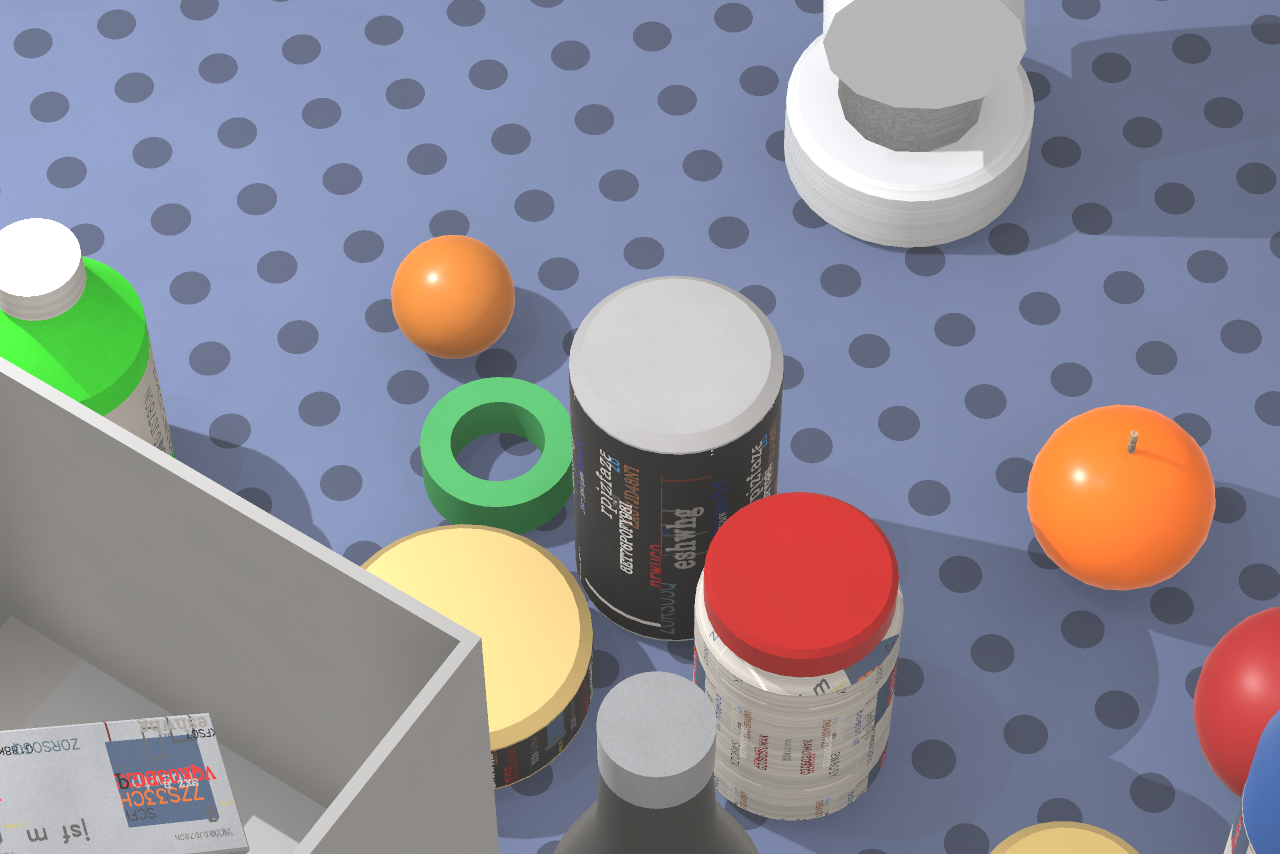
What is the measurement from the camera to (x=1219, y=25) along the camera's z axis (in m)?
1.282

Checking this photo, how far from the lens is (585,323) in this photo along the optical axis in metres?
1.061

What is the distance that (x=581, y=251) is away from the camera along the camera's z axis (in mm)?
1225

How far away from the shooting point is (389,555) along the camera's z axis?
111.5 centimetres

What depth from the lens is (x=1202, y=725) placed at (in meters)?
1.079

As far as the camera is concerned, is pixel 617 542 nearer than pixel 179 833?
No

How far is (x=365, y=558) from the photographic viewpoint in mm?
1155

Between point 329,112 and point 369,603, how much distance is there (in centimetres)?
34.6

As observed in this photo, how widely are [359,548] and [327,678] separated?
143 mm

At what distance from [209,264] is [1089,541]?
0.333 metres

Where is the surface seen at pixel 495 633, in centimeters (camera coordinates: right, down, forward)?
(-4.6, 6.6, 109.8)

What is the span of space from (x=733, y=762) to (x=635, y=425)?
116mm

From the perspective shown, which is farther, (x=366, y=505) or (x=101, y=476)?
(x=366, y=505)

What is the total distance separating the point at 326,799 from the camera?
1094 millimetres

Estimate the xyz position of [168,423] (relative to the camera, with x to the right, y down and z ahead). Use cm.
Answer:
(-16.3, -0.1, 118.5)

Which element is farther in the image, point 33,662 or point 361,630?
point 33,662

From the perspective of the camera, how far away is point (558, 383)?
3.917 ft

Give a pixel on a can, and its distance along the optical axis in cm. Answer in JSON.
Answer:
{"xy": [667, 441], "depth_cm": 103.7}
